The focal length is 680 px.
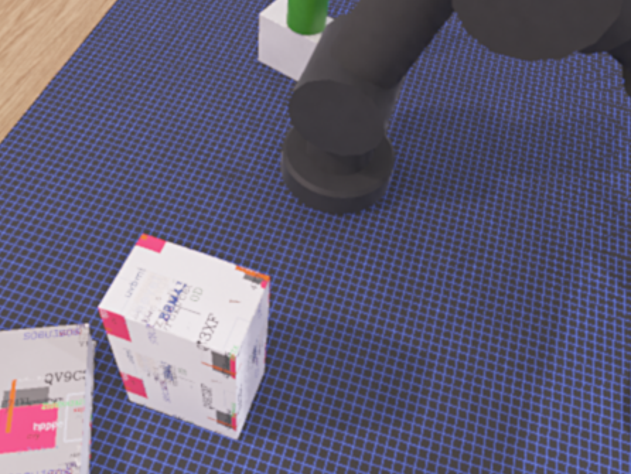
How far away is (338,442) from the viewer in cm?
57.1

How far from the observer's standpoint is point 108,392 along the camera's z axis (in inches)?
22.70

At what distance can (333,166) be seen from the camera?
2.206ft

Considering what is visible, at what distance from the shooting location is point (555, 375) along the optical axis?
0.621 metres

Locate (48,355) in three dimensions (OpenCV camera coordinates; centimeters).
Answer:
(-21.3, 9.4, 55.4)

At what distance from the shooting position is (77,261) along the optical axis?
64.2cm

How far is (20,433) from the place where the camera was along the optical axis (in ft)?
1.703

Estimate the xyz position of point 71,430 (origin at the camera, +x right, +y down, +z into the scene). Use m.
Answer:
(-0.183, 0.144, 0.523)

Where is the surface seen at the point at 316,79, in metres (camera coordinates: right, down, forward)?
(0.000, -0.133, 0.569)

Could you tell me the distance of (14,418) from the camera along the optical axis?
1.722 ft

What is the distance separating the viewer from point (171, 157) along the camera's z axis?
0.721 m

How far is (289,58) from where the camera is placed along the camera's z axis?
78.4cm
